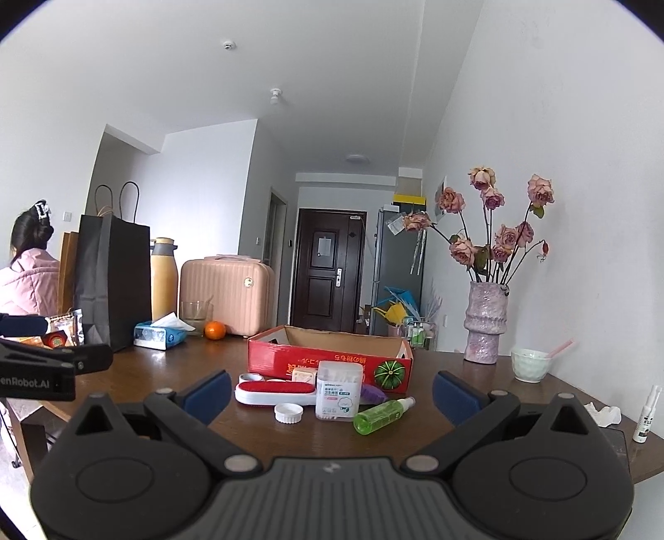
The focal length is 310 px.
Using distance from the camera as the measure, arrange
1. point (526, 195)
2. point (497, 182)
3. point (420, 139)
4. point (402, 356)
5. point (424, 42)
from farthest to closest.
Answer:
point (420, 139) > point (424, 42) > point (497, 182) > point (526, 195) > point (402, 356)

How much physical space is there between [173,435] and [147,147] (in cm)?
409.2

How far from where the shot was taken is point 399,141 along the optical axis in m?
3.271

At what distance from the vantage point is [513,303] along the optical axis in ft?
3.387

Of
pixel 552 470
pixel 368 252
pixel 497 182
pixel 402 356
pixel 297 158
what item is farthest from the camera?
pixel 368 252

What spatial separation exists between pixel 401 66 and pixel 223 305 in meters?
2.230

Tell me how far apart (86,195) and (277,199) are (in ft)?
8.465

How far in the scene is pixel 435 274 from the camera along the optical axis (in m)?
2.657

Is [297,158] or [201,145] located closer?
[201,145]

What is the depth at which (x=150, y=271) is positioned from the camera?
2.583 feet

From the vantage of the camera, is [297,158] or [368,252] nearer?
[297,158]

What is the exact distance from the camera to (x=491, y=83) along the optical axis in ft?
3.698

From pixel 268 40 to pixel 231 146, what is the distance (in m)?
1.558

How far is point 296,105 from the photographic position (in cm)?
267.2

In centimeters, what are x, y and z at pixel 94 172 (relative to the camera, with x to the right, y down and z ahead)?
(-353.1, -189.0, 323.5)

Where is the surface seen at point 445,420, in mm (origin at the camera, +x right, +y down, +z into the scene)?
(175, 190, 439)

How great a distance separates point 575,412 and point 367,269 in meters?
5.084

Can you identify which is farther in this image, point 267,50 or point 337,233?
point 337,233

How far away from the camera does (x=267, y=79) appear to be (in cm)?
219.4

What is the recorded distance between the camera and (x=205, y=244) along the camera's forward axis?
3.113 metres

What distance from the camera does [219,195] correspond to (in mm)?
3073

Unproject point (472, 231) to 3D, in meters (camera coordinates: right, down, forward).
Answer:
(0.793, -0.391, 1.618)

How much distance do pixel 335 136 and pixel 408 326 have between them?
2.474 metres
